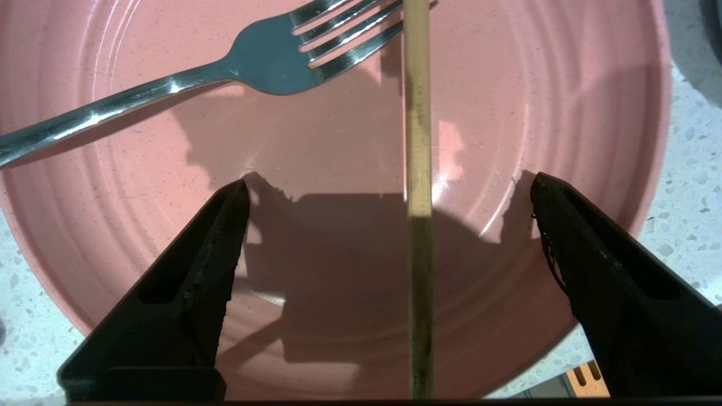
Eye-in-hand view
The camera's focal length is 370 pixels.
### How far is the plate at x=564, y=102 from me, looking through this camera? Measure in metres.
0.129 m

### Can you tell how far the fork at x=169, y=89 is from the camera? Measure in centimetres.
12.6 cm

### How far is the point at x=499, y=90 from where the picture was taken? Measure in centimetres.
13.8 cm

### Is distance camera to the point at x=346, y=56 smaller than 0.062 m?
nope

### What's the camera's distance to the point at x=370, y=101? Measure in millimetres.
141 mm

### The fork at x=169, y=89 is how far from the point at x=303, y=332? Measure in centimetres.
10.0 cm

